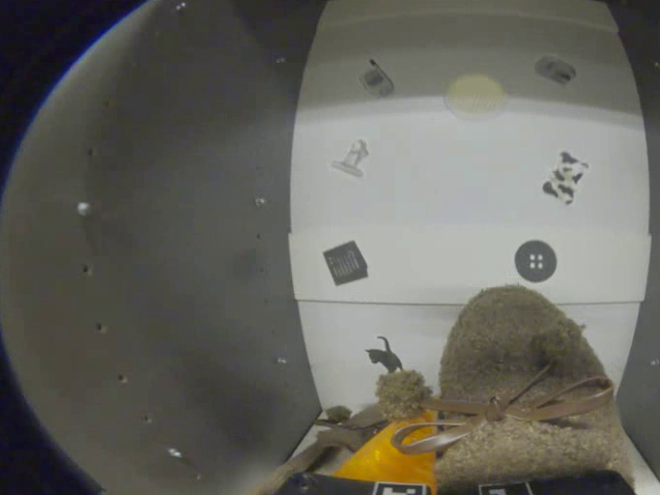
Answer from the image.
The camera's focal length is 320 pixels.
* **viewer distance to point (502,53):** 9.0 in
* **back panel position in the image:** (451,185)
* **pixel of the round button:** (535,261)
